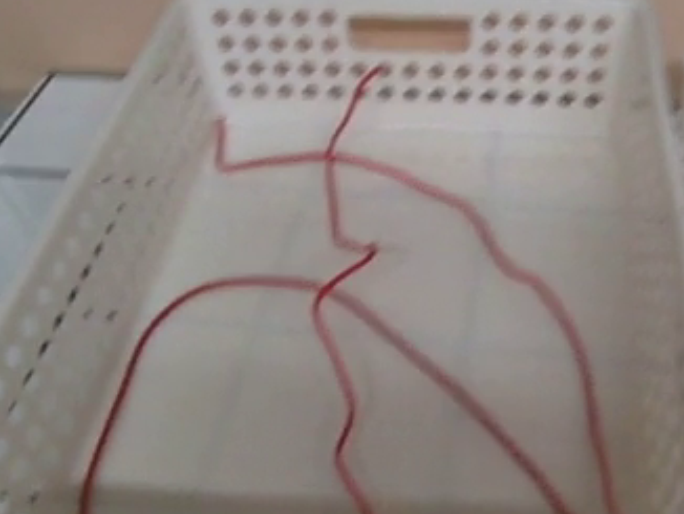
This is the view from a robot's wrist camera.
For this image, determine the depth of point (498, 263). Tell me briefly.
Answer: Point (498, 263) has a depth from the camera of 16.1 in.
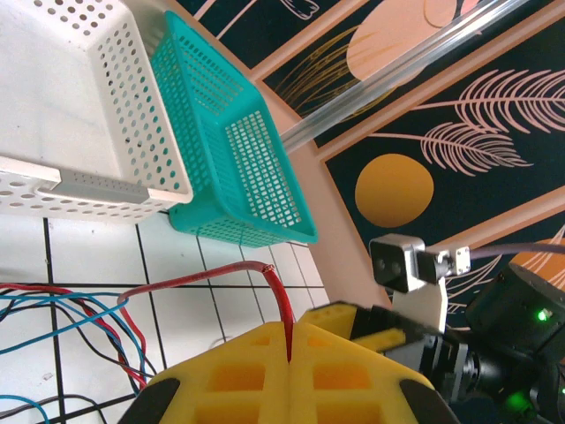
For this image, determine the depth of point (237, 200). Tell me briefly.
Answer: Point (237, 200) has a depth from the camera of 24.5 in.
